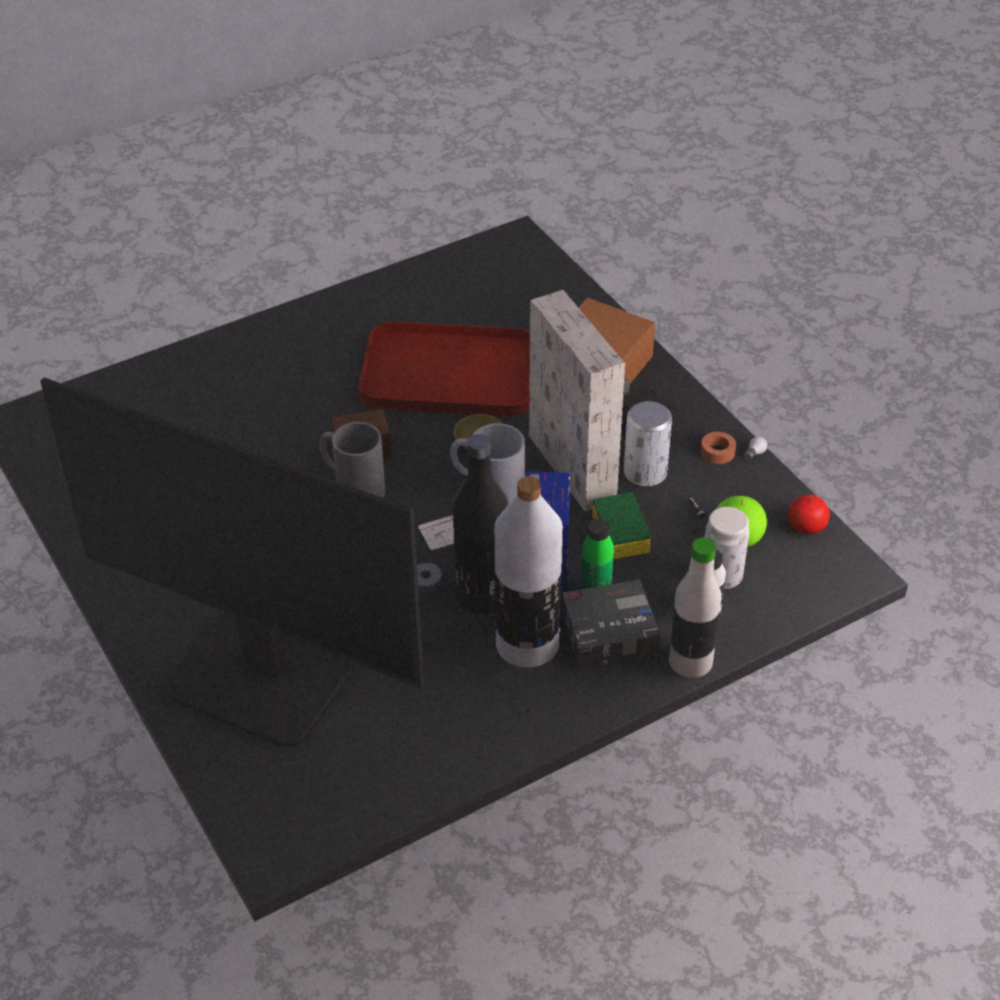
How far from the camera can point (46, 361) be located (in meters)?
3.83

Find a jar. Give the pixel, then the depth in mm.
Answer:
(730, 541), 2370 mm

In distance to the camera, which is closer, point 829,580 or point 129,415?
point 129,415

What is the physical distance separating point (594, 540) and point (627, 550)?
0.14 m

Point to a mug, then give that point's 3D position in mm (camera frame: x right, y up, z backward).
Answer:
(356, 456), at (-210, 64, -2485)

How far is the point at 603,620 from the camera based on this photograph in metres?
2.35

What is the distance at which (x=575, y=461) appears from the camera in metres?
2.52

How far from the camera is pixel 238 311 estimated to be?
12.951 feet

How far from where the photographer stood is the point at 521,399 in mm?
2728

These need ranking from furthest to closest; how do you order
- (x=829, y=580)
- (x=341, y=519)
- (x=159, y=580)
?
(x=829, y=580) → (x=159, y=580) → (x=341, y=519)

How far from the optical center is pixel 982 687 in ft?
10.35

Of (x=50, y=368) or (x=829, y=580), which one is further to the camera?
(x=50, y=368)

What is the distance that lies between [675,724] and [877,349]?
118.0 cm

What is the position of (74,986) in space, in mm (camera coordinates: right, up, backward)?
(-685, -783, -2735)

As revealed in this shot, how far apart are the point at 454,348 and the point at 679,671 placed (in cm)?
76.1

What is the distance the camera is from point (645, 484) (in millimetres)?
2582

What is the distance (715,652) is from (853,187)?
2.25 metres

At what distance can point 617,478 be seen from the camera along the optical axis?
99.86 inches

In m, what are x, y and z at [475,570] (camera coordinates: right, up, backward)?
(-0.034, -0.097, -2.346)
